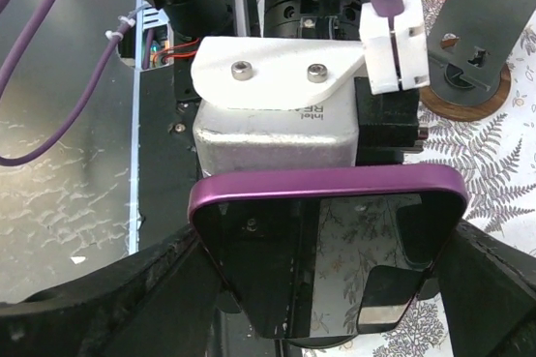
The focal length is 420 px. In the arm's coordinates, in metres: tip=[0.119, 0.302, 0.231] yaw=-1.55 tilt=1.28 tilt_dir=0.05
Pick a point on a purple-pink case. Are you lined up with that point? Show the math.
Purple-pink case: pixel (382, 180)
Spot straight below the gripper: (328, 217)
Offset right in the image ~ 0.019 m
Offset up in the image ~ -0.006 m (measured in the arm's xy plane; from this camera angle, the point appears above the landing spot)
Image right, in the arm's axes = (cos(yaw), sin(yaw)) = (cos(-1.55), sin(-1.55)) = (0.021, -1.000)
Image up, in the arm's axes = (-sin(yaw), cos(yaw)) = (1.000, 0.021)
Move = offset right * image right + offset up * image up = 0.019 * (0.021, -1.000) + (-0.006) * (1.000, 0.021) = (-0.006, -0.019) m
Target = tip + move = (0.119, 0.302) + (-0.006, -0.019) = (0.113, 0.283) m
Length of the move = sqrt((-0.006)**2 + (-0.019)**2) = 0.01992 m
Lined up (within 0.02 m)? 0.01992 < 0.02, so yes
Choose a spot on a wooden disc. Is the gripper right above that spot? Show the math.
Wooden disc: pixel (454, 112)
Spot straight below the gripper: (328, 217)
Offset right in the image ~ 0.097 m
Offset up in the image ~ 0.162 m
Image right, in the arm's axes = (cos(yaw), sin(yaw)) = (cos(-1.55), sin(-1.55)) = (0.021, -1.000)
Image up, in the arm's axes = (-sin(yaw), cos(yaw)) = (1.000, 0.021)
Move = offset right * image right + offset up * image up = 0.097 * (0.021, -1.000) + 0.162 * (1.000, 0.021) = (0.164, -0.094) m
Target = tip + move = (0.119, 0.302) + (0.164, -0.094) = (0.283, 0.208) m
Length of the move = sqrt(0.164**2 + (-0.094)**2) = 0.189 m
Lined up (within 0.02 m)? 0.189 >= 0.02, so no
